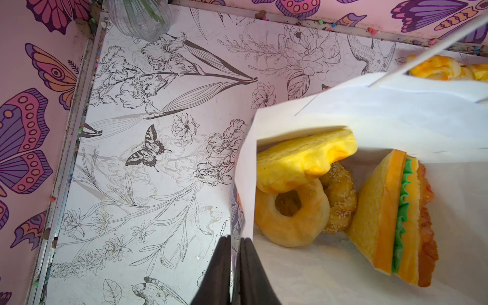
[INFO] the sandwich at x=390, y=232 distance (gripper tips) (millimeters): 169
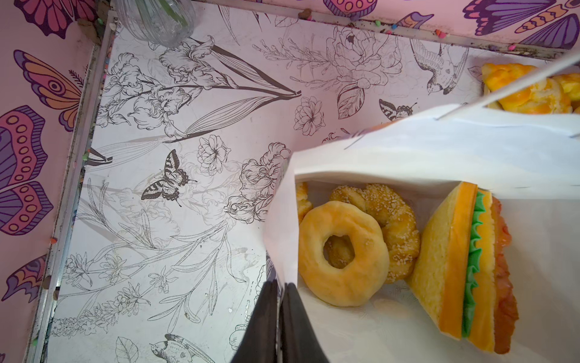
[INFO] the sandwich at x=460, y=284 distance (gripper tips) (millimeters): 187
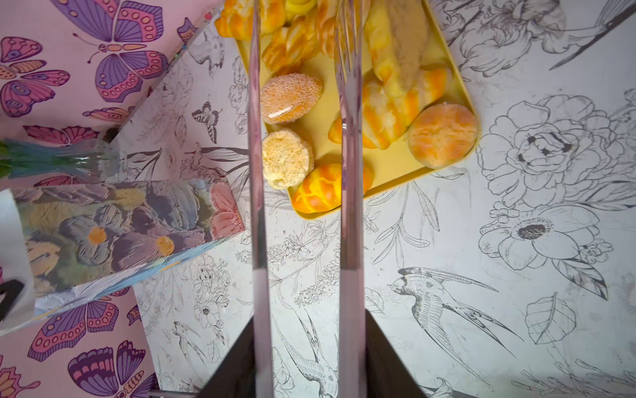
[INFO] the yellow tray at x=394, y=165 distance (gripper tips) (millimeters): 249
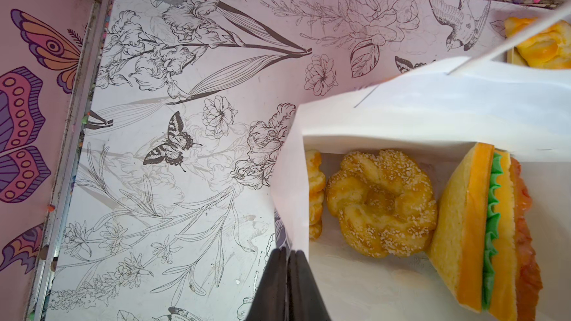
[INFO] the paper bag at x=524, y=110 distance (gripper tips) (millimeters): 168
